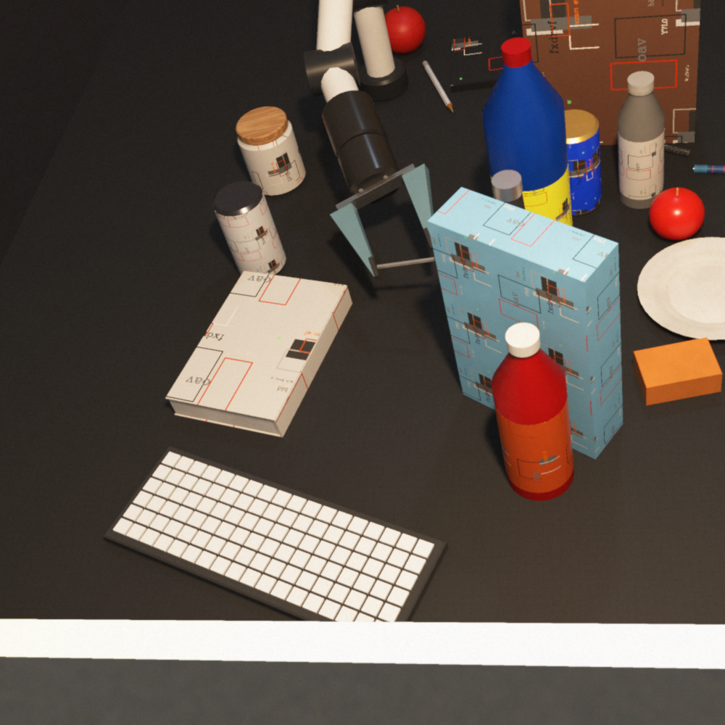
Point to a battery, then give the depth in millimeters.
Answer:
(709,169), 1315 millimeters

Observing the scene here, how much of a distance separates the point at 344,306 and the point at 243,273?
14.8cm

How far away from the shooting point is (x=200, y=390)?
120.8 centimetres

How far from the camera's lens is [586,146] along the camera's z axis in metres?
1.240

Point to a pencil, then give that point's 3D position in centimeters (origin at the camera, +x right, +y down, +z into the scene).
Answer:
(437,85), at (11.4, -42.2, 156.1)

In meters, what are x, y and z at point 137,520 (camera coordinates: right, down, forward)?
(-0.246, 0.173, 1.121)

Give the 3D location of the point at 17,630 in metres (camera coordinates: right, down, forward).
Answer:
(-0.175, 0.136, 0.522)

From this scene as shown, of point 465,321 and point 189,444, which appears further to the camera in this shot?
point 189,444

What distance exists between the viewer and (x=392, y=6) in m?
1.756

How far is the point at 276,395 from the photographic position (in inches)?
46.40

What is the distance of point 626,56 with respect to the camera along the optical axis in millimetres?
1291

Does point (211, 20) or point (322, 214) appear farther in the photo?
point (211, 20)

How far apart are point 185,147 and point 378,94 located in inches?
12.34

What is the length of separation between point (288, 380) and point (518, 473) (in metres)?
0.306

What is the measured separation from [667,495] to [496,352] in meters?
0.223

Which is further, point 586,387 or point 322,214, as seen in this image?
point 322,214

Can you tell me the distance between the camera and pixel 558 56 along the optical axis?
51.61 inches

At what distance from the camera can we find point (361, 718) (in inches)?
20.64

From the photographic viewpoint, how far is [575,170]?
1262 millimetres
